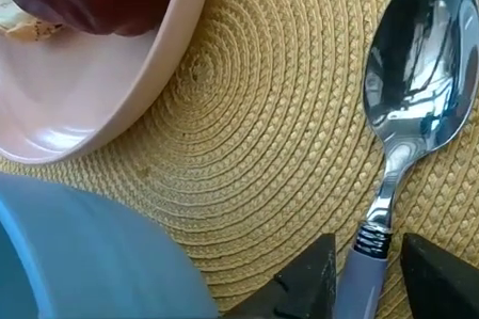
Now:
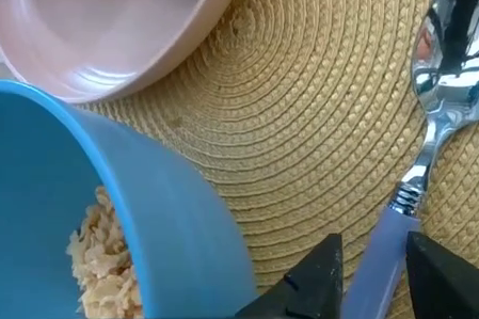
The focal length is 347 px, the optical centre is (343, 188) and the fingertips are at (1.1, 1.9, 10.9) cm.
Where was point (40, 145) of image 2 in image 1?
out of view
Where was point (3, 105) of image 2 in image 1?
out of view
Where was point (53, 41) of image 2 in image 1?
[25, 101]
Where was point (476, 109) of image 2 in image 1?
[430, 141]
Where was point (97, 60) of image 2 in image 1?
[66, 117]
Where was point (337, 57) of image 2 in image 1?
[293, 95]
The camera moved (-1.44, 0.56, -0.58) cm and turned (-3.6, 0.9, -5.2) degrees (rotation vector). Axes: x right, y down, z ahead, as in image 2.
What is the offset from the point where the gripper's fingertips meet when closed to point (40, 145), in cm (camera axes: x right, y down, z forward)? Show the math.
Same point in image 1: out of view, so can't triangulate
Depth: about 12.5 cm
Right of the camera: about -11.1 cm
Down from the camera: about -1.6 cm
From the fingertips = (right, down, depth) - fingertips = (-11.1, -1.6, 12.5) - (1.1, 1.9, 10.9) = (-12.2, -3.5, 1.6) cm
Between the fingers? no
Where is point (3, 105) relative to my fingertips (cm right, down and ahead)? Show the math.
Same point in image 1: out of view, so can't triangulate
Depth: about 9.9 cm
Right of the camera = (x - centre x) * depth / focal length = (3 - 343) * 9.9 / 347 = -9.7 cm
Down from the camera = (y - centre y) * depth / focal length = (105 - 188) * 9.9 / 347 = -2.4 cm
From the fingertips = (right, down, depth) - fingertips = (-9.7, -2.4, 9.9) - (1.1, 1.9, 10.9) = (-10.8, -4.3, -1.0) cm
Between the fingers? no
